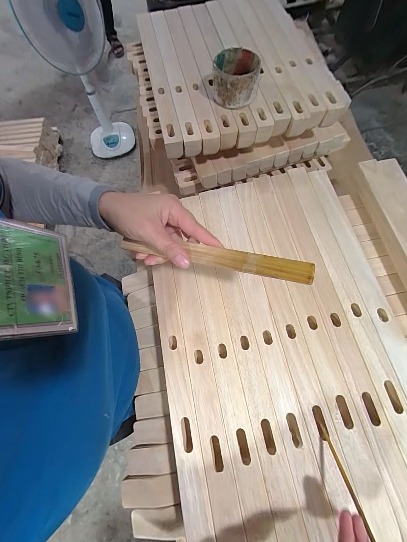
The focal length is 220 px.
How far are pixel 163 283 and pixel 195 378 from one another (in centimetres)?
14.7

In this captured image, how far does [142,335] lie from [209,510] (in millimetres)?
235

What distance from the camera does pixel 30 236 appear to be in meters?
0.20

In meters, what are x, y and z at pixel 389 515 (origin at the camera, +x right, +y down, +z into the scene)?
(0.211, 0.278, 0.250)

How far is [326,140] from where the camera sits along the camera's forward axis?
477 mm

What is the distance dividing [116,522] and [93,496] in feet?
0.51

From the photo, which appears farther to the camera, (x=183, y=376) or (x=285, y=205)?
(x=285, y=205)

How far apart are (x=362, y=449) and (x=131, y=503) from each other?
31.3 centimetres

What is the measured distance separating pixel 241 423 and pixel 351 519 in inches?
4.98

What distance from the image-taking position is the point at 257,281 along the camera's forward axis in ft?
1.12

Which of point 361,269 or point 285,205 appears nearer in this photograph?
point 361,269

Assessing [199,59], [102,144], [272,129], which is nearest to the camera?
[272,129]

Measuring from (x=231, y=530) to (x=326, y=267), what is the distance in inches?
14.00

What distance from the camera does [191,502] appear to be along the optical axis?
0.26 m

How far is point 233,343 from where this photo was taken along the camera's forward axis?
1.043 ft

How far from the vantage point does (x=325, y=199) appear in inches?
15.05

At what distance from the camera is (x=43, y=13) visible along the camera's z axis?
5.054 ft

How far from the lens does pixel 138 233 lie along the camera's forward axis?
22.5 cm

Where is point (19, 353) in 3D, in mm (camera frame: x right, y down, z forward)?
(-138, 62, 165)

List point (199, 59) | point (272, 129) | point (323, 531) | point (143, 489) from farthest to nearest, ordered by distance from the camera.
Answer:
point (199, 59) > point (272, 129) > point (143, 489) > point (323, 531)

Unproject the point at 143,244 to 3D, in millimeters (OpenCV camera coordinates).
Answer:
(-70, -31, 257)

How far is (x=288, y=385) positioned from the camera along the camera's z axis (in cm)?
29.6

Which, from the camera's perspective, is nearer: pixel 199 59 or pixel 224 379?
pixel 224 379
